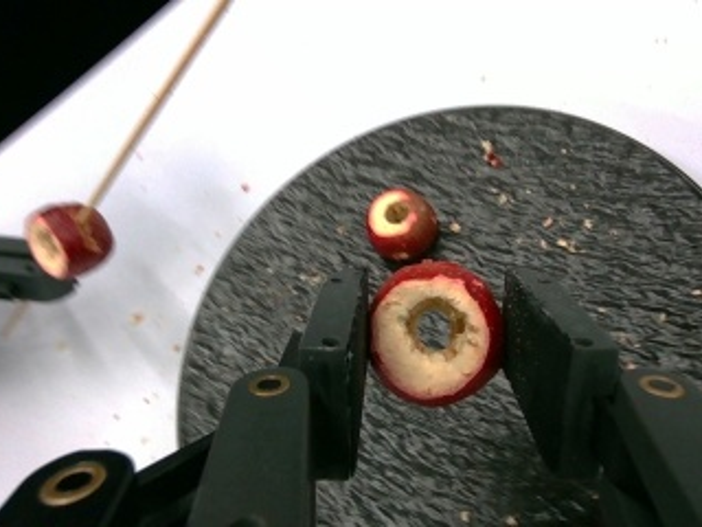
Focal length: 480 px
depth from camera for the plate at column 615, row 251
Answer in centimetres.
16.1 centimetres or so.

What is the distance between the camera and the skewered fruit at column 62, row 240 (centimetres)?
I'd estimate 19.4 centimetres.

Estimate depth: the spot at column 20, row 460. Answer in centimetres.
Depth: 24.9 centimetres.

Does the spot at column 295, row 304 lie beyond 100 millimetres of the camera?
Yes.

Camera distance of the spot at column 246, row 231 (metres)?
Its depth is about 0.229 metres.

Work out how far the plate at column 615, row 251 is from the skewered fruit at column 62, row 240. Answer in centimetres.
20.8 centimetres

